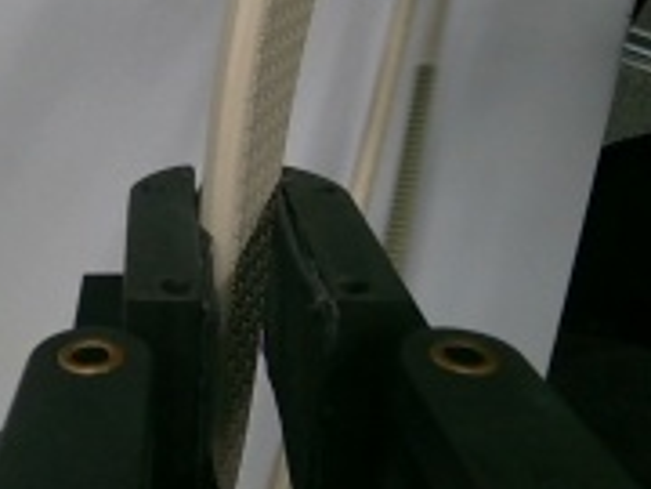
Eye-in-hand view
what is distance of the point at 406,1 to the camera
29.6 cm.
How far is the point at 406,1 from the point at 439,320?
12.7 cm.
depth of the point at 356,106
27.0 cm.
